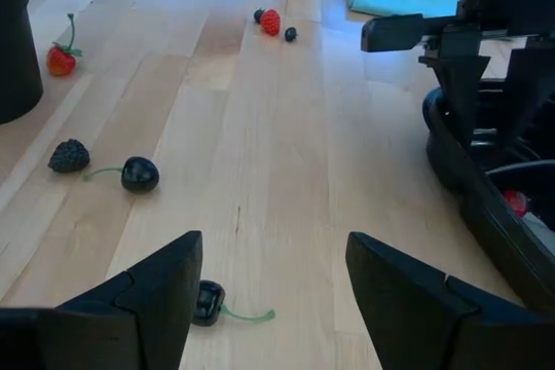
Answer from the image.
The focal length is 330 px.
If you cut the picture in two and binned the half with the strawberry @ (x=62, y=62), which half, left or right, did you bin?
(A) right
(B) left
B
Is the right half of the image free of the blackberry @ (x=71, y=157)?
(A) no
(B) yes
B
